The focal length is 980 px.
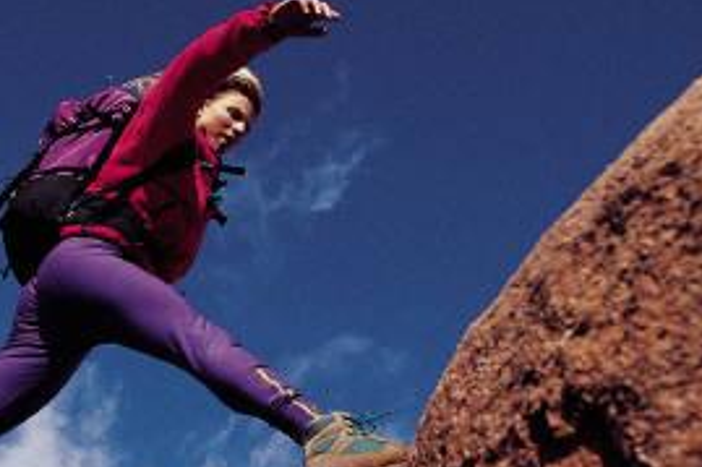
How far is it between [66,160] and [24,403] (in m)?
1.43

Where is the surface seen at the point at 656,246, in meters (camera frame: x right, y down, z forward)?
(0.74, 0.04, 2.56)

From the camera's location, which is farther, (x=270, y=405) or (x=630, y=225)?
(x=270, y=405)

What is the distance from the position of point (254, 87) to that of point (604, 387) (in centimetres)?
404

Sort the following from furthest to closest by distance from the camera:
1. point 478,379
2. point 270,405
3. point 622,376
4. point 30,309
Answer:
point 30,309, point 270,405, point 478,379, point 622,376

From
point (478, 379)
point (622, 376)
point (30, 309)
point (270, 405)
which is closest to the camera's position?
point (622, 376)

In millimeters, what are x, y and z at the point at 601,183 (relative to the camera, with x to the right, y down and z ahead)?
(698, -131, 2969)

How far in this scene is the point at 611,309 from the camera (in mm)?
2586

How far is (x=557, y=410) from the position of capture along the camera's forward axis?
2613 millimetres

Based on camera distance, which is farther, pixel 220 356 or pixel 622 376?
pixel 220 356

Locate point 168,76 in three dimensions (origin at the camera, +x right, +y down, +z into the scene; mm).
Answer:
(-900, -764, 4822)

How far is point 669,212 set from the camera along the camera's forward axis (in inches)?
101

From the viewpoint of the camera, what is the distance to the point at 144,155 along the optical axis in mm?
5172

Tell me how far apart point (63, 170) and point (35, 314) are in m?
0.83

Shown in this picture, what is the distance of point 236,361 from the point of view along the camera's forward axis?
4.45m

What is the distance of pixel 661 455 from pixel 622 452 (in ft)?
0.44

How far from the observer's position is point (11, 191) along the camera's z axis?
590 centimetres

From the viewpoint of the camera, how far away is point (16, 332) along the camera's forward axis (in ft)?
17.6

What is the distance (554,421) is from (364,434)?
149 cm

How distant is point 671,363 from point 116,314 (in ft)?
10.3

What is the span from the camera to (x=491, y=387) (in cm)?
293

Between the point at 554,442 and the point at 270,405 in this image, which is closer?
the point at 554,442

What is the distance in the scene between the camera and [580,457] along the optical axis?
2.51 m
